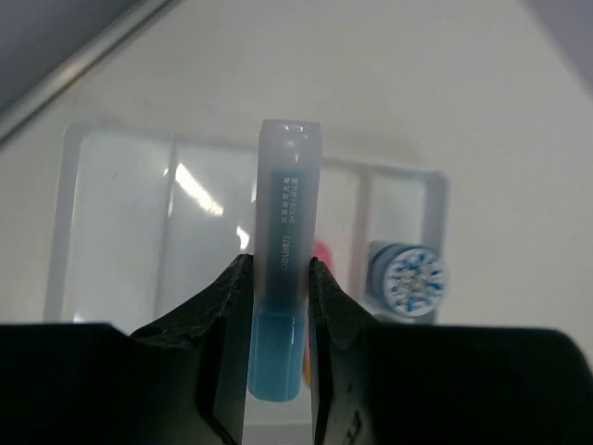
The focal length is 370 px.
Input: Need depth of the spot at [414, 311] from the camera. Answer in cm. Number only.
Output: 31.4
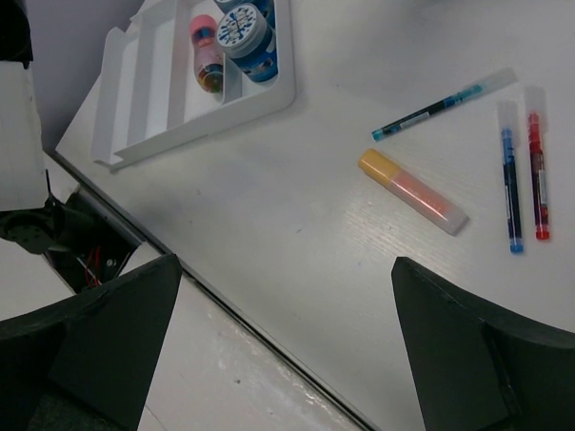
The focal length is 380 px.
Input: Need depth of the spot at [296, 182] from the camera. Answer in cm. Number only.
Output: 42.9
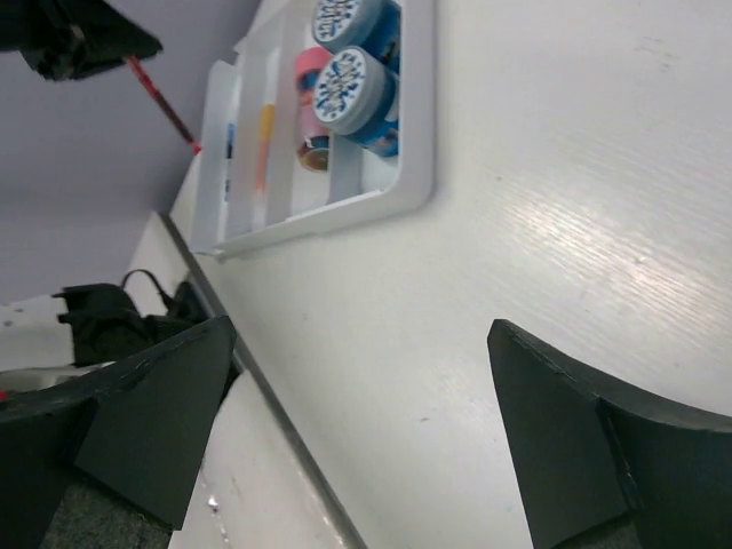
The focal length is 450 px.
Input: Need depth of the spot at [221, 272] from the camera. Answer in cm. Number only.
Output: 56.1
